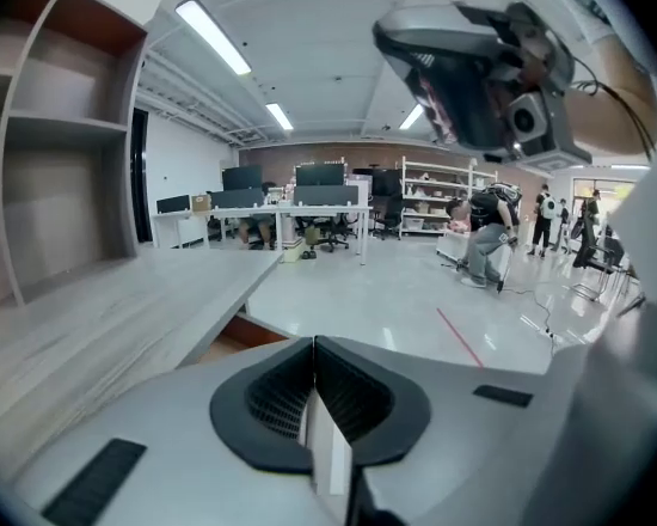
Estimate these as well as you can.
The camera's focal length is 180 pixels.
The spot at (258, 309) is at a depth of 1470 millimetres.
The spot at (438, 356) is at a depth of 959 millimetres.
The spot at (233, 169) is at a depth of 2108 millimetres.
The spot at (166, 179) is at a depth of 2451 millimetres.
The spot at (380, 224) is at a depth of 4459 millimetres.
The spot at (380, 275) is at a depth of 2150 millimetres.
